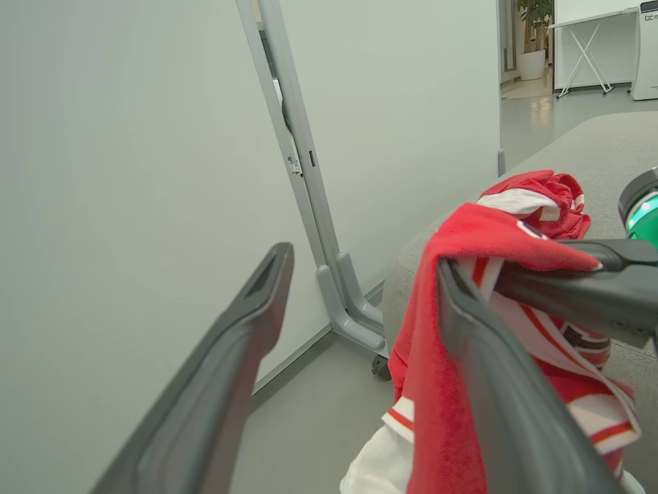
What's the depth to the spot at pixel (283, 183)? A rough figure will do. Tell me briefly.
Roughly 699 mm.
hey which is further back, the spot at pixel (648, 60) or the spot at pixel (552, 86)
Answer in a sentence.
I'd go with the spot at pixel (552, 86).
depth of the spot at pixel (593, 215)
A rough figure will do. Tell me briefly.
472 mm from the camera.
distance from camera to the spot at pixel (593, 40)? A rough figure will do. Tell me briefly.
Estimated at 2821 mm.
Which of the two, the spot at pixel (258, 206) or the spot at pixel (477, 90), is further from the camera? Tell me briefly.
The spot at pixel (477, 90), I'd say.
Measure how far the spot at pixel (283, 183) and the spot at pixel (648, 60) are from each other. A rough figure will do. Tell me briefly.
approx 3182 mm
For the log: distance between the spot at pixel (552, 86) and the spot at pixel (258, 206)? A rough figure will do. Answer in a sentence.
The distance is about 4008 mm.
